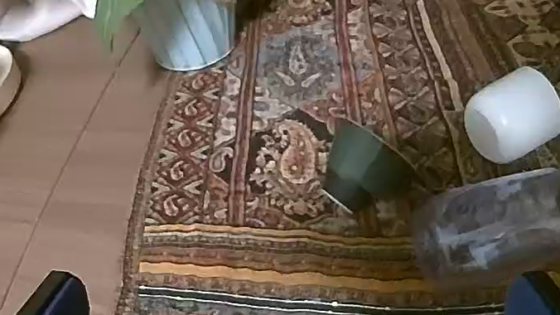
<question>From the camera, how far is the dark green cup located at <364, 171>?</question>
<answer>36.1 cm.</answer>
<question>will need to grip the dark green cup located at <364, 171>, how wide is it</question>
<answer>5.8 cm.</answer>
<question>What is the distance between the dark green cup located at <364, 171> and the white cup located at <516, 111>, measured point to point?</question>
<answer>13.4 cm.</answer>
